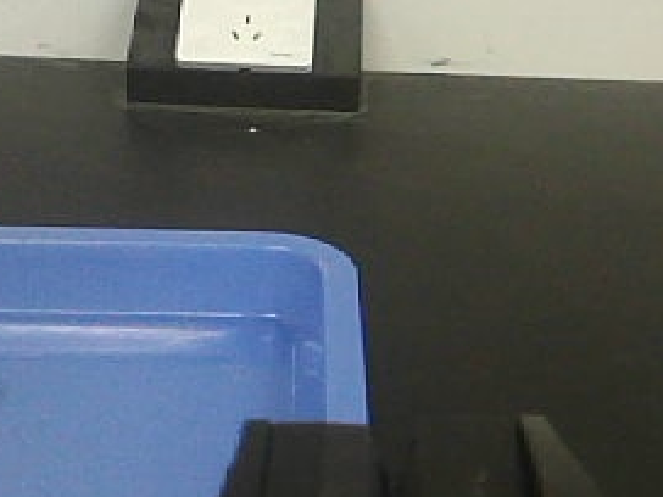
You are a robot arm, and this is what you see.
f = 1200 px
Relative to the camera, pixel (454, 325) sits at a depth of 0.524 metres.
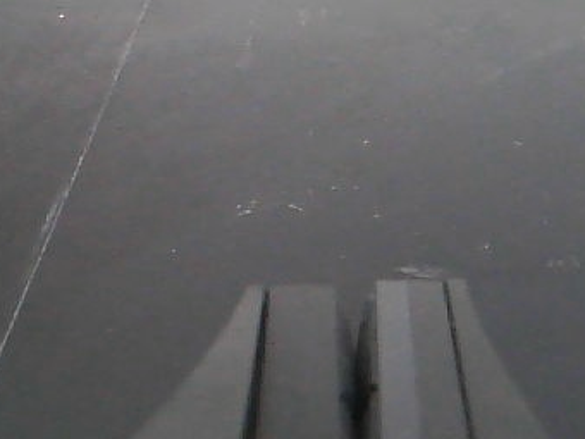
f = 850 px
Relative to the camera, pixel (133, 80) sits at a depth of 0.445 metres.
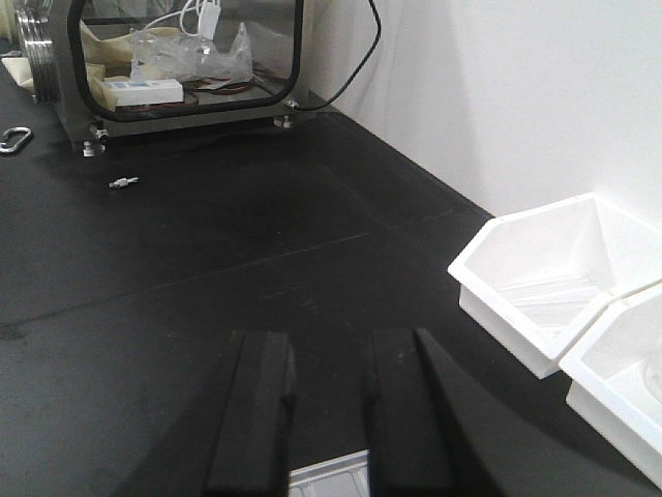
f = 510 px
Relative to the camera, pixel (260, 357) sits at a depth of 0.101 metres.
